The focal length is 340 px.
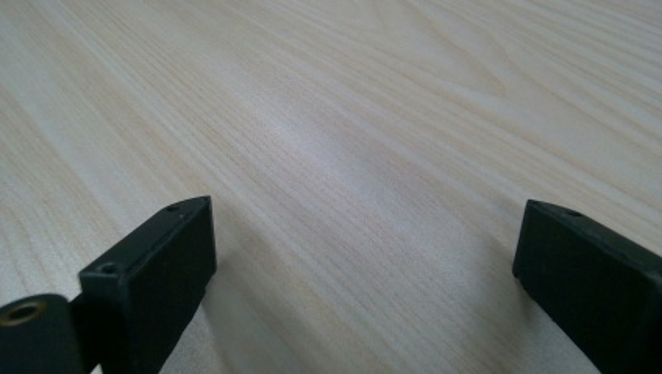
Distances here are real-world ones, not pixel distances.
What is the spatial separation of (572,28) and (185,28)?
0.17 metres

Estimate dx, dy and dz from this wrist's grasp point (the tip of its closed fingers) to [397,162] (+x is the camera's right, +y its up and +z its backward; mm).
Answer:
(14, 15, -6)

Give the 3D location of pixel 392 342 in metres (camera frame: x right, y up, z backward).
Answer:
(0.017, -0.043, -0.092)

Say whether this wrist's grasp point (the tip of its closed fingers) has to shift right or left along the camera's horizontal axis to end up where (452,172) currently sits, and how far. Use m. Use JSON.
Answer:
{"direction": "right", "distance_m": 0.033}

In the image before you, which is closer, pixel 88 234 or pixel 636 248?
pixel 636 248

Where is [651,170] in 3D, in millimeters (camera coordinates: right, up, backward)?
(112, 6, -117)

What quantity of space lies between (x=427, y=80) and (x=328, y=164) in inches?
2.19

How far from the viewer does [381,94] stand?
132mm

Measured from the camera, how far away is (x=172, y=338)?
0.210ft

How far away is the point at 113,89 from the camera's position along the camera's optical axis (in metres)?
0.13

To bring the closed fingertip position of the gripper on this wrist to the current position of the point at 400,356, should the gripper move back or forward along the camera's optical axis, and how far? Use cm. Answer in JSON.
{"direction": "back", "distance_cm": 2.1}

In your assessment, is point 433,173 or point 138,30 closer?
point 433,173

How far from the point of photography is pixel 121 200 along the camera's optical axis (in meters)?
0.11

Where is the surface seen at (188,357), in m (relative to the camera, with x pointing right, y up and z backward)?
(-0.038, -0.046, -0.091)

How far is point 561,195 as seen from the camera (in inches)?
4.45

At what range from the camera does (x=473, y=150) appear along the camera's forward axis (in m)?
0.12

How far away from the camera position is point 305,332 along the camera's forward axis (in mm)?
94

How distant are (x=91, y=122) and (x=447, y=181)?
132 millimetres

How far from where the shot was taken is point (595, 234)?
67 millimetres

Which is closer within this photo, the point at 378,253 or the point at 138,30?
the point at 378,253

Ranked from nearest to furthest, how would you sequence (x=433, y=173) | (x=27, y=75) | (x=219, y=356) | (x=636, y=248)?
1. (x=636, y=248)
2. (x=219, y=356)
3. (x=433, y=173)
4. (x=27, y=75)

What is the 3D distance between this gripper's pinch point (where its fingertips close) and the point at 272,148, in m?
0.04

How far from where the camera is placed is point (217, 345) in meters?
0.09

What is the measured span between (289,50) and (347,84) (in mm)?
31

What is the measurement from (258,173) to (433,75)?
80 millimetres

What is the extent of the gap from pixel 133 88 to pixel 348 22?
0.10 m

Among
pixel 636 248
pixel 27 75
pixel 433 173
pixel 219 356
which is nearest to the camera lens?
pixel 636 248
